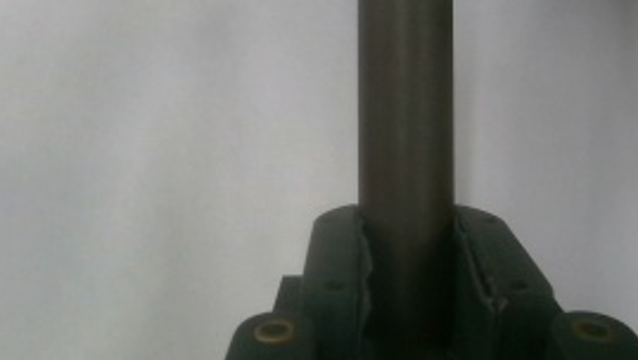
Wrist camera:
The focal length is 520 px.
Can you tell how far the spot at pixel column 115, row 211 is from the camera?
Approximately 0.201 m

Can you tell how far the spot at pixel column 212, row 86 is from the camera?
Approximately 0.225 m

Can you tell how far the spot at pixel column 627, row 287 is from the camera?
Approximately 0.187 m

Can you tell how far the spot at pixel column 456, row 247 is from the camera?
Approximately 0.082 m

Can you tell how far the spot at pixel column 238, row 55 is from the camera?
Approximately 0.231 m

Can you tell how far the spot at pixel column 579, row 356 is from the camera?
Approximately 0.057 m

